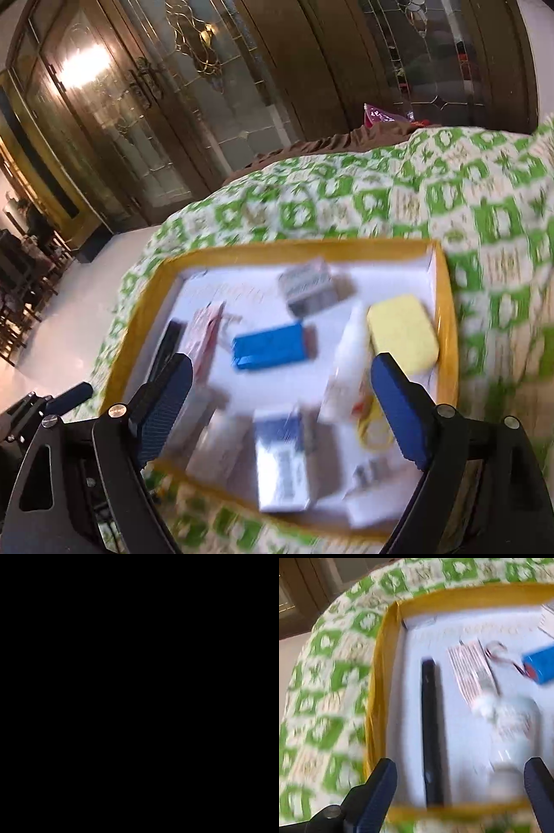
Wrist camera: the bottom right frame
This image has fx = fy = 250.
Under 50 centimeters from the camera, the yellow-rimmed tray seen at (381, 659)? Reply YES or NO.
YES
